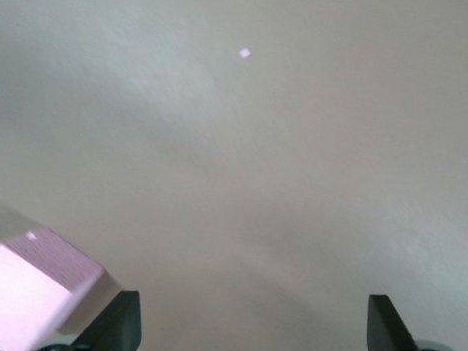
(1) Work out how far left or right the pink block at (32, 279) is from the claw.
Solution: Looks like 6 in left.
(2) From the tips of the fingers, how far forward along the approach axis is the pink block at (32, 279)?
Solution: 4 in.
